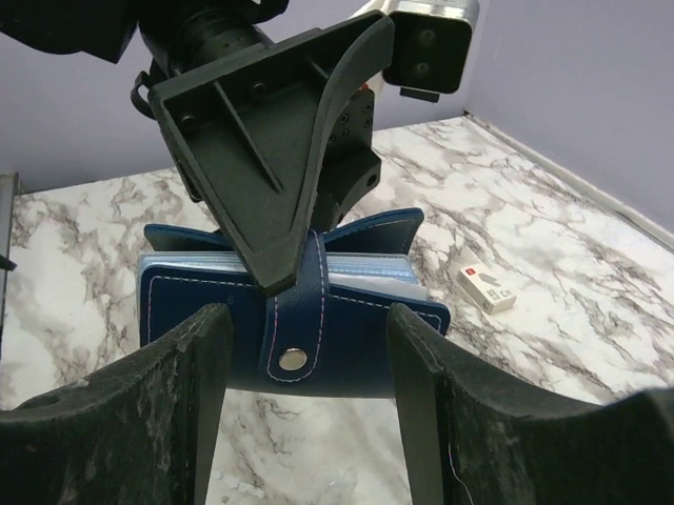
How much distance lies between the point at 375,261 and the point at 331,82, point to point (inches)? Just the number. 2.7
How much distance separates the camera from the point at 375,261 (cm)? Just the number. 16.5
